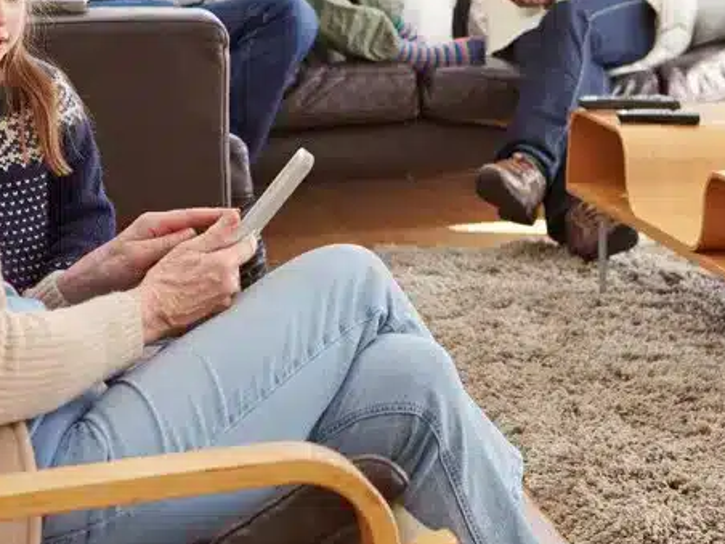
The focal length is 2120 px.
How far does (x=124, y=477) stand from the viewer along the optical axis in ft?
6.05

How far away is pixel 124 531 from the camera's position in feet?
6.58

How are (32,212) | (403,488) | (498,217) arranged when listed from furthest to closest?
1. (498,217)
2. (32,212)
3. (403,488)

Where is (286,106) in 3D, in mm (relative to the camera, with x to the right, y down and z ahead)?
(-195, -424, 5445)

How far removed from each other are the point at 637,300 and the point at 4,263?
211 cm

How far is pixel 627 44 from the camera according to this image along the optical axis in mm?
5567

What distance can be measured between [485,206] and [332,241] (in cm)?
56

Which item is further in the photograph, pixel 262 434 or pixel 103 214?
pixel 103 214

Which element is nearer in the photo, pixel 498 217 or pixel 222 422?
pixel 222 422

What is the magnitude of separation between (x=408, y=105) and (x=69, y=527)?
3597mm

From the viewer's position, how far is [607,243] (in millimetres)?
4811

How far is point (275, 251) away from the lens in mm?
5452

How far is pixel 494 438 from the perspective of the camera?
2.23 metres

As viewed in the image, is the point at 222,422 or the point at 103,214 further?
the point at 103,214

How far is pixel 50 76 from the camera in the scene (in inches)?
111

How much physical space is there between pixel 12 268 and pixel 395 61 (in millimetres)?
2831

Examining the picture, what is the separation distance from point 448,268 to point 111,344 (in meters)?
3.05

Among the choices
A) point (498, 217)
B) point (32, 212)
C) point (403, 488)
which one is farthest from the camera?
point (498, 217)

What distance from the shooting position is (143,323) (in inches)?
83.4

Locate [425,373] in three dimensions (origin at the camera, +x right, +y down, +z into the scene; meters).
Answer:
(0.07, 0.10, 2.18)

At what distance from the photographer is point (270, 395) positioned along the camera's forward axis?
2175mm

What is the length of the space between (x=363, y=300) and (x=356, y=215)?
143 inches

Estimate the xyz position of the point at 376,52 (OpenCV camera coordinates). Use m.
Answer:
(0.04, -0.57, 5.52)
